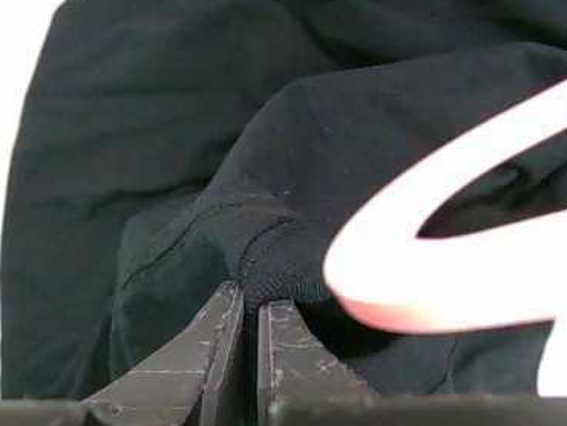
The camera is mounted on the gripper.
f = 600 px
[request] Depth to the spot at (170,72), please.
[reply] 10.5 inches
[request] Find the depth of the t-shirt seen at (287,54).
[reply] 10.0 inches
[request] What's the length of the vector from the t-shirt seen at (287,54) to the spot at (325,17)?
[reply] 0.8 inches
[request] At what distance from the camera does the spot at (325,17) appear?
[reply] 9.8 inches
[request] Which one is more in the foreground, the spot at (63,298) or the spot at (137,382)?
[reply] the spot at (137,382)
